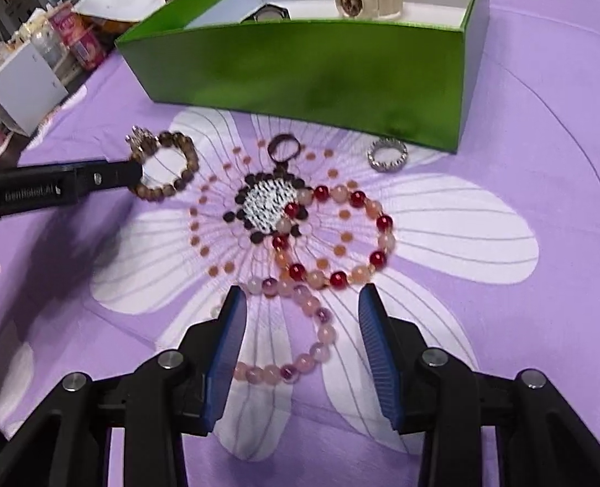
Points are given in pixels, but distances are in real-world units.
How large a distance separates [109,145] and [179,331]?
20.7cm

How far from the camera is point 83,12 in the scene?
31.4cm

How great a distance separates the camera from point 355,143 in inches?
7.50

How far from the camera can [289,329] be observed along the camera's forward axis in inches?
5.79

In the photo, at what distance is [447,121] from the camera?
0.15m

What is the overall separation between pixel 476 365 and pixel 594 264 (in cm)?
7.8

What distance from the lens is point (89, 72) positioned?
1.391ft

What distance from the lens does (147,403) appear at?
65 millimetres

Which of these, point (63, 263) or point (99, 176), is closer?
point (99, 176)

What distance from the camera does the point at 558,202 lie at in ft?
0.45

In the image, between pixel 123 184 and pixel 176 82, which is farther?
pixel 176 82

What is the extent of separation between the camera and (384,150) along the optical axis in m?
0.18

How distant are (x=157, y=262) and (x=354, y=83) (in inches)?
5.82

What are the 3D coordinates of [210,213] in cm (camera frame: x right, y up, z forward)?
(-5.2, 1.7, 19.3)

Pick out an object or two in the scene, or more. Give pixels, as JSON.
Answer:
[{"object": "pink bracelet", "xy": [303, 335]}]

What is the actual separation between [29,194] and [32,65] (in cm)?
41.0

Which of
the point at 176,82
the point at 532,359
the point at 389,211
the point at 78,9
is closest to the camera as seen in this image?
the point at 532,359

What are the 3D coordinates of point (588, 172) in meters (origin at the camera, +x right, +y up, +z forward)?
(0.163, 0.035, 0.138)
